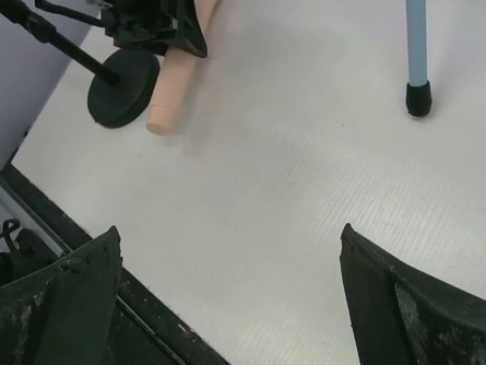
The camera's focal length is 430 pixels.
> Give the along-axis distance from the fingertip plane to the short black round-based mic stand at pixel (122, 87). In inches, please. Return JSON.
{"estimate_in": 14.0}
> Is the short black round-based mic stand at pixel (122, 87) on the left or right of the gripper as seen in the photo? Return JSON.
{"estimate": "left"}
